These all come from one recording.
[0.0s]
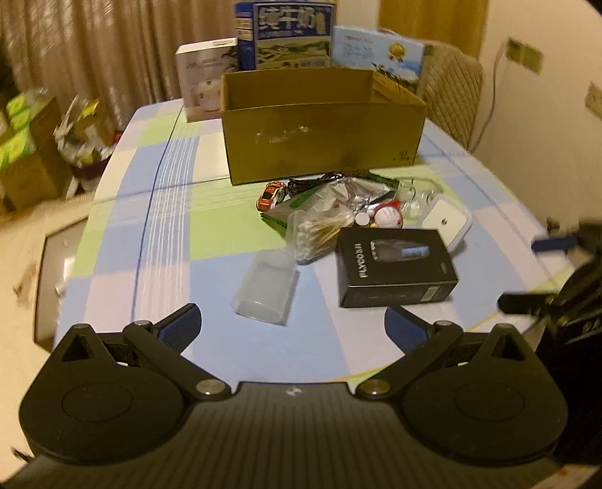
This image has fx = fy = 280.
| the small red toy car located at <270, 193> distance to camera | 39.5 centimeters |
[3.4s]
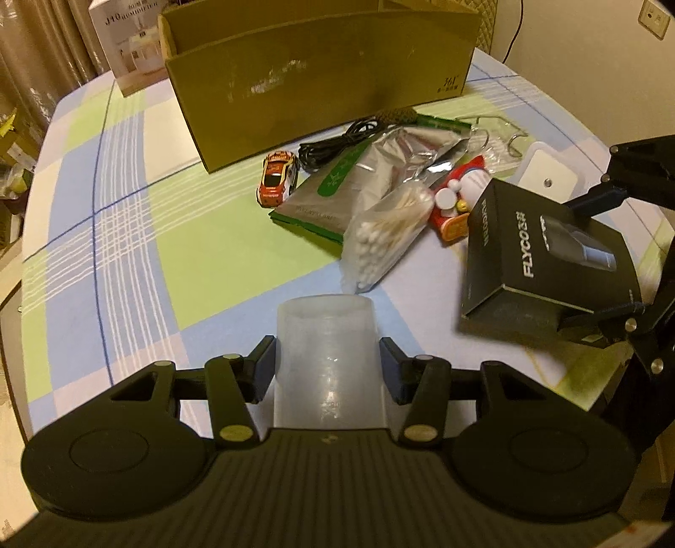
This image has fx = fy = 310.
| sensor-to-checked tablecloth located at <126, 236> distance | 25.3 centimeters |
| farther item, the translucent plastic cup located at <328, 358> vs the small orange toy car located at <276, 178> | the small orange toy car |
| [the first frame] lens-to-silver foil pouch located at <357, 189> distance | 38.2 centimeters |
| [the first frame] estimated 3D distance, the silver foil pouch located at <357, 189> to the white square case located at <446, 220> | 13.0 centimeters |
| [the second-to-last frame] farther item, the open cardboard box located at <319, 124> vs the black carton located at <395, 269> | the open cardboard box |
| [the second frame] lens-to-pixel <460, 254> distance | 23.8 centimeters |
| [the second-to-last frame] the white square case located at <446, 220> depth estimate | 33.2 centimeters |
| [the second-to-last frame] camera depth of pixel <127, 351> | 7.7 centimeters |
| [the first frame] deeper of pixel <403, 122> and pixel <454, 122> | pixel <454, 122> |
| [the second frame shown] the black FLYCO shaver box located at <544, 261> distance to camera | 14.0 centimeters |
